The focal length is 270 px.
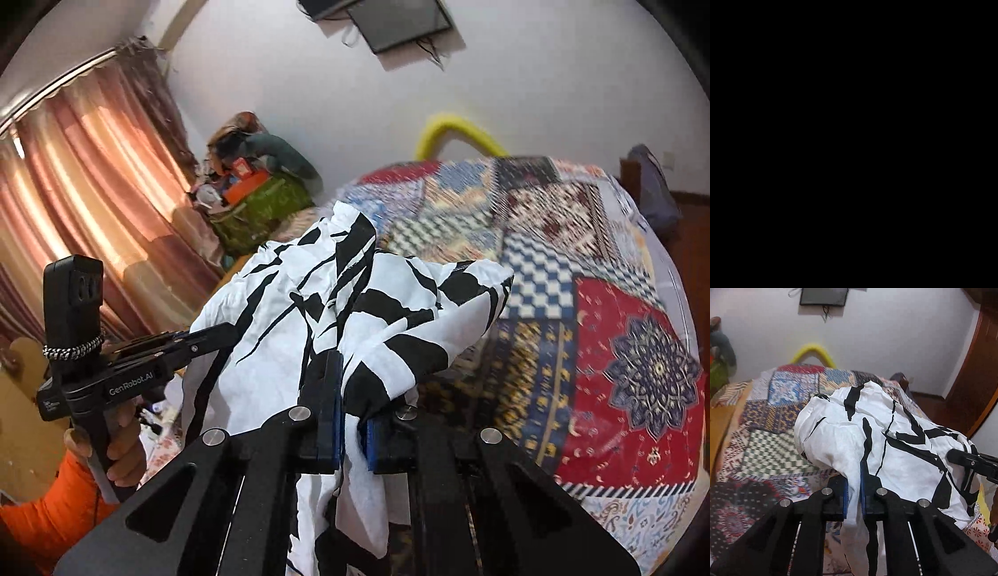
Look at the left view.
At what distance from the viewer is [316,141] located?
4.778 ft

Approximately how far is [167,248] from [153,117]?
108.0 cm

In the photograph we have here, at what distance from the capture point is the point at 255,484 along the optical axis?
0.157 ft

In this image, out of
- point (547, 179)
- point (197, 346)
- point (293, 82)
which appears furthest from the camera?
point (293, 82)

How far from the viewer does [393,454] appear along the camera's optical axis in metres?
0.07

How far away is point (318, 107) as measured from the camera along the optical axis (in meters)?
1.27

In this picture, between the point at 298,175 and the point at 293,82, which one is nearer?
the point at 293,82

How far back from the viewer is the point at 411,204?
567 mm

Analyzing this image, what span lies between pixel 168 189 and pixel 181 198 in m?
0.12

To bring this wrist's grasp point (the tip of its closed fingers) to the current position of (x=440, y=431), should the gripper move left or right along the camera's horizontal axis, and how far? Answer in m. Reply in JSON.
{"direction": "right", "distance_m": 0.026}

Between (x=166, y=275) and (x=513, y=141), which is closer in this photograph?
(x=513, y=141)

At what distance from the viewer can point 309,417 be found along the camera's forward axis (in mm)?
76

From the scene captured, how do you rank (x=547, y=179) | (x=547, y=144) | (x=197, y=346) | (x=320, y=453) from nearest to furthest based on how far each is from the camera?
(x=320, y=453) < (x=197, y=346) < (x=547, y=179) < (x=547, y=144)

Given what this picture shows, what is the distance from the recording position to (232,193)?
4.684 ft

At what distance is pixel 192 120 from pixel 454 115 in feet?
6.33

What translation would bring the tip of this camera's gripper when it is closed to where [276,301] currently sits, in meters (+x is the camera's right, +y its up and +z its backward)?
(-0.050, 0.032, -0.061)

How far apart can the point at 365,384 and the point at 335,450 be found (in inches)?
0.99

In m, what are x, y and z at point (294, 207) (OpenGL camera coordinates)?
(-0.328, 0.547, -1.658)

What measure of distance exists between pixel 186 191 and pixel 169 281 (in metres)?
0.69

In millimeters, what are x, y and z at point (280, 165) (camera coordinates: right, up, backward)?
(-405, 787, -1523)

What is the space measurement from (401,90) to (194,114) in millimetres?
1610

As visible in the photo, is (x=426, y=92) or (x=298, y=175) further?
(x=298, y=175)

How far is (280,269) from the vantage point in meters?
0.21

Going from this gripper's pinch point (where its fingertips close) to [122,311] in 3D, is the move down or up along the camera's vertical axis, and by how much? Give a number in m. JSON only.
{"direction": "down", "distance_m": 0.069}

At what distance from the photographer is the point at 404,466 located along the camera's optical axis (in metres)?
0.06

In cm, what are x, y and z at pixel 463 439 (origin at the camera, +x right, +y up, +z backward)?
(3.3, -4.2, -6.6)

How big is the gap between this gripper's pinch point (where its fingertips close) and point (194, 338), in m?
0.12
